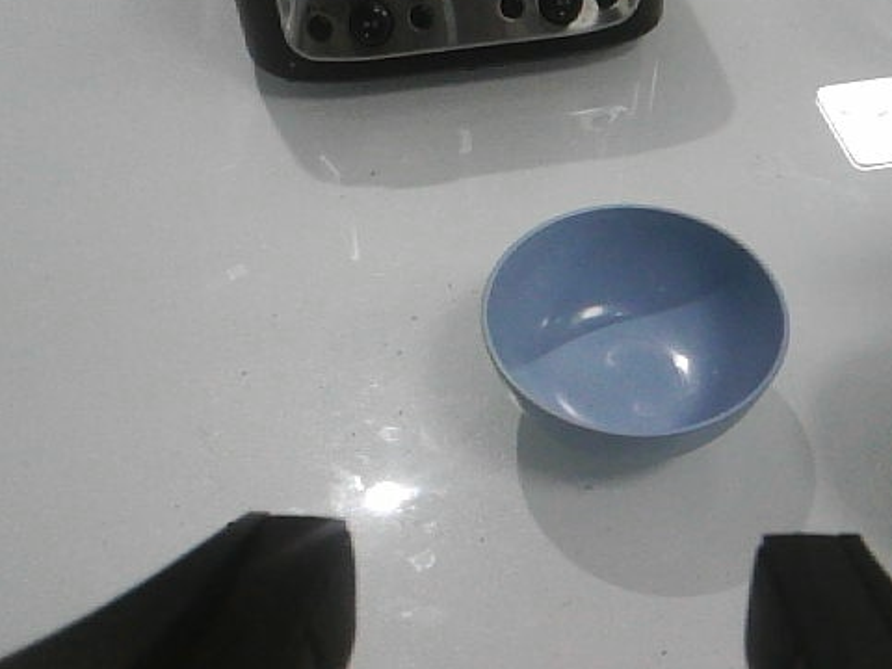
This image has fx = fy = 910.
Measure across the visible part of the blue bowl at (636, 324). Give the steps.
Physical size ≈ 13.3 cm
Opposite edges: (484, 322), (788, 322)
Apparent size = 788 − 484 = 304 px
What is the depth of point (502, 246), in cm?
50.3
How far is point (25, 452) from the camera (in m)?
0.419
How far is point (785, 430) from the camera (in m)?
0.427
